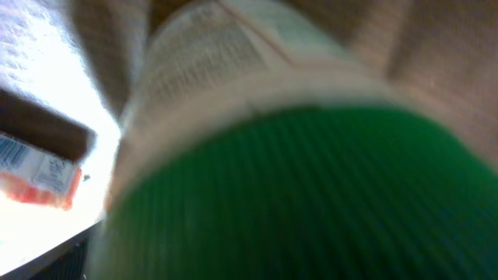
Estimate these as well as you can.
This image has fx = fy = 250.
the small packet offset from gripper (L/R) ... left by 7 centimeters
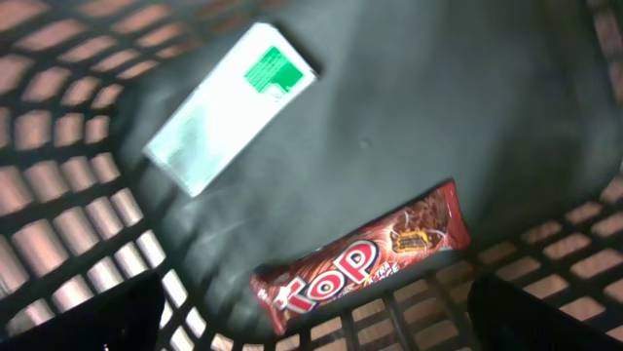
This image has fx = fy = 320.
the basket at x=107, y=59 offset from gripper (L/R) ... left by 12 centimeters
